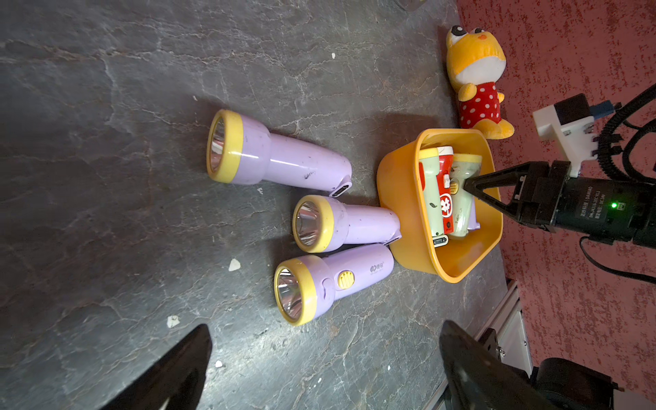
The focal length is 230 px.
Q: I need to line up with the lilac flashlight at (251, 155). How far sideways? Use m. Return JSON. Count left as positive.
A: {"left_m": 0.048}
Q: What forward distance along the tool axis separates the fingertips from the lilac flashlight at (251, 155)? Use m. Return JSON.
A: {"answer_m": 0.084}
